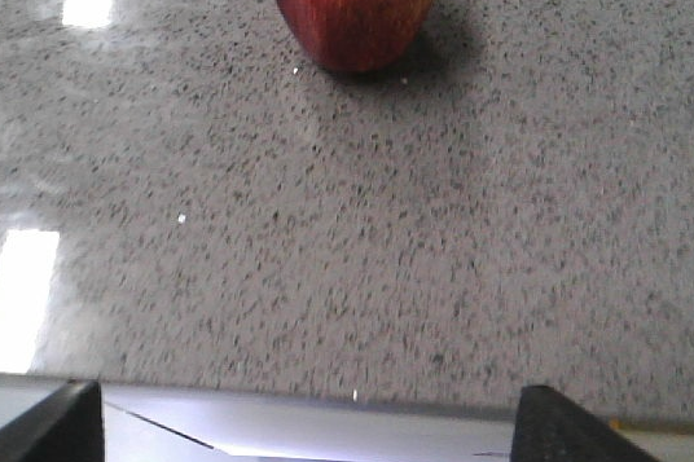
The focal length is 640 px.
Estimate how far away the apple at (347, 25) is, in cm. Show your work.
Physical size ≈ 5.7 cm
Edges: (289, 25), (420, 25)
Apparent size = 420 − 289 = 131 px
Distance from the camera = focal length × physical size ÷ apparent size = 640 × 5.7 ÷ 131 = 27.8 cm
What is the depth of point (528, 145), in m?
0.293
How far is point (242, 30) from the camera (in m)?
0.313
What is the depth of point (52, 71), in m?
0.307
